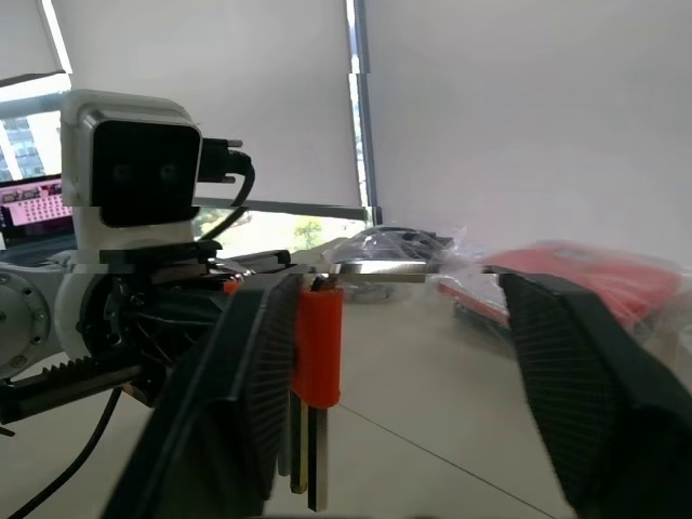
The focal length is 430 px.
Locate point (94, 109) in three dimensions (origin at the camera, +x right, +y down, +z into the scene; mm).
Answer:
(-86, -52, 147)

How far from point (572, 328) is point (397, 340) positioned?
1.429ft

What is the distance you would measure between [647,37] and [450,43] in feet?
0.959

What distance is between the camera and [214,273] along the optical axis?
0.176 metres

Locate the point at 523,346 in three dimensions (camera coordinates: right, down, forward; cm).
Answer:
(3.8, 1.8, 8.9)

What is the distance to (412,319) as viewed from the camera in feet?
1.763

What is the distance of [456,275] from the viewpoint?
1.710ft

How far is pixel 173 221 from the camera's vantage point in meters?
0.185

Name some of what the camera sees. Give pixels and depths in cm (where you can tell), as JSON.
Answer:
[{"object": "holder", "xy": [319, 341], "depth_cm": 10.5}, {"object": "loose hex key", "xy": [378, 271]}]

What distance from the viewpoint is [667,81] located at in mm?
568

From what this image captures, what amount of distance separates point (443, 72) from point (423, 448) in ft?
2.158

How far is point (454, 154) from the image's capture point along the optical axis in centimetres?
82.6

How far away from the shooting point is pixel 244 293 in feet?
0.266

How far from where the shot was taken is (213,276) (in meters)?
0.172

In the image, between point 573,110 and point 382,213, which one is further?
point 382,213

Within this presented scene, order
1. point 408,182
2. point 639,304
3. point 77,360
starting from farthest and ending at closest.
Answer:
point 408,182 > point 639,304 > point 77,360

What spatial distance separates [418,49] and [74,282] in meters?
0.776

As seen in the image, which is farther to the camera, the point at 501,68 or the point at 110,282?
the point at 501,68
